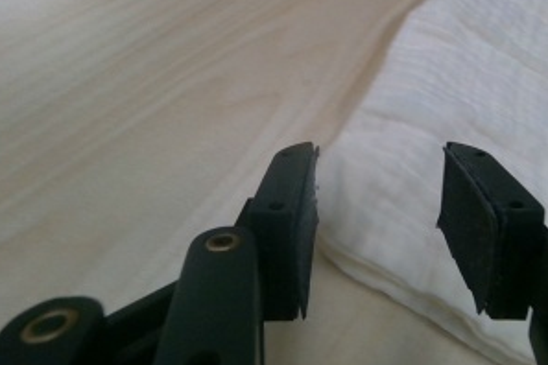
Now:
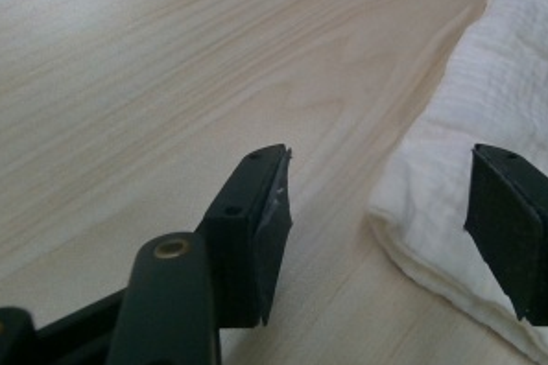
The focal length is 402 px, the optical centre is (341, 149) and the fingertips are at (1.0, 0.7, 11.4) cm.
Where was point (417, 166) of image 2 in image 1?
[352, 159]
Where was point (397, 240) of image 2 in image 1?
[329, 238]
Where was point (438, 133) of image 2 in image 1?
[375, 124]
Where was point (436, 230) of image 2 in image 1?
[370, 225]
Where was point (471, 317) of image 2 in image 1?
[410, 310]
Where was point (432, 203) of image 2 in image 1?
[366, 197]
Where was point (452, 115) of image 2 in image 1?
[389, 104]
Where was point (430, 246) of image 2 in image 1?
[365, 241]
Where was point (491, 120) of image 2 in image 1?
[429, 108]
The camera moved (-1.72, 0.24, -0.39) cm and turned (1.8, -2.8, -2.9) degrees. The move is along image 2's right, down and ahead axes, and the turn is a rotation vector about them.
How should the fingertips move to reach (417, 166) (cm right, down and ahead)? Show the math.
In image 1: (352, 159)
Lens distortion: small
Without the rotation = (352, 159) rotated by (-1.8, 2.8, 2.9) degrees = (371, 173)
Parallax in x = 371 - 417 = -46 px
Pixels from centre = 371 - 341 = 30 px
Depth = (focal length × move right - pixels from centre × move ahead) / parallax = (402 × (-1.72) - 30 × (-0.39)) / (-46) = (-691.44 - (-11.7)) / (-46) = -679.74 / (-46) = 14.8 cm
Right of the camera = (x - centre x) × depth / focal length = (417 - 341) × 14.8 / 402 = 2.8 cm
Down from the camera = (y - centre y) × depth / focal length = (166 - 149) × 14.8 / 402 = 0.6 cm
From the fingertips = (right, down, depth) - fingertips = (2.8, 0.6, 14.8) - (1.0, 0.7, 11.4) = (1.8, -0.1, 3.4) cm
Would closing now pinch that exact spot? no
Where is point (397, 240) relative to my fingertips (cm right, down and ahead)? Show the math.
In image 1: (329, 238)
Lens distortion: small
Without the rotation = (329, 238) rotated by (-1.8, 2.8, 2.9) degrees = (344, 251)
Parallax in x = 344 - 397 = -53 px
Pixels from centre = 344 - 341 = 3 px
Depth = (focal length × move right - pixels from centre × move ahead) / parallax = (402 × (-1.72) - 3 × (-0.39)) / (-53) = (-691.44 - (-1.17)) / (-53) = -690.27 / (-53) = 13.0 cm
Right of the camera = (x - centre x) × depth / focal length = (397 - 341) × 13.0 / 402 = 1.8 cm
Down from the camera = (y - centre y) × depth / focal length = (240 - 149) × 13.0 / 402 = 2.9 cm
From the fingertips = (right, down, depth) - fingertips = (1.8, 2.9, 13.0) - (1.0, 0.7, 11.4) = (0.8, 2.2, 1.6) cm
Would closing now pinch that exact spot? no
